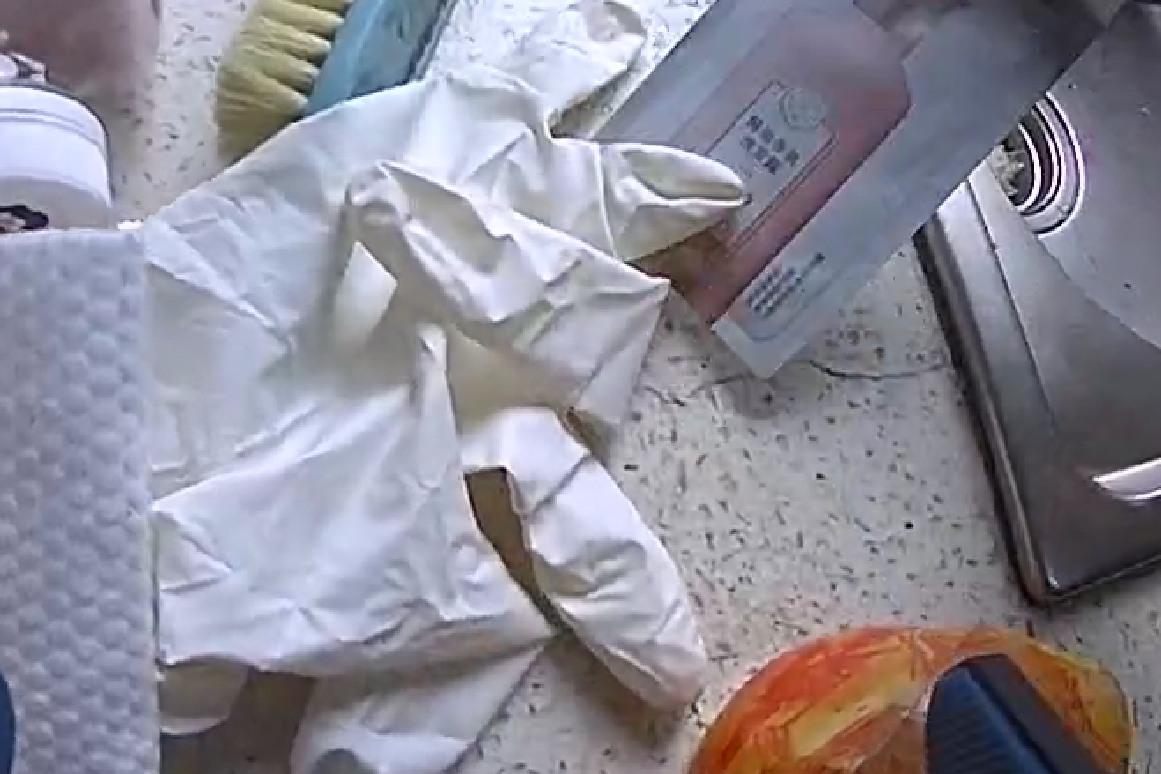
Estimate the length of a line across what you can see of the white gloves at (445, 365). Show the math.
Actual size ≈ 12.5 cm
Endpoints: (433, 75), (462, 758)
Size in the image = √((462 - 433)² + (758 - 75)²) = 684 px
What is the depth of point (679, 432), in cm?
20.1
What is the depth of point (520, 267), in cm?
18.1
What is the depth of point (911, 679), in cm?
13.4
